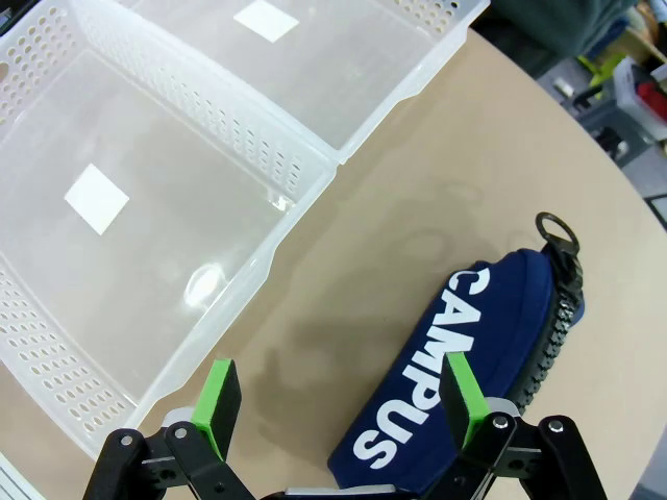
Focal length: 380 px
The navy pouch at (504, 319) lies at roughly 7.9 inches from the camera.
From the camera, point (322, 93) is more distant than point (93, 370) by 2.3 inches.
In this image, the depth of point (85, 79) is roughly 10.0 inches.
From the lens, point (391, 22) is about 12.0 inches away.
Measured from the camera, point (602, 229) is 12.3 inches away.
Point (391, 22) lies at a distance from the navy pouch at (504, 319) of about 11.0 inches.
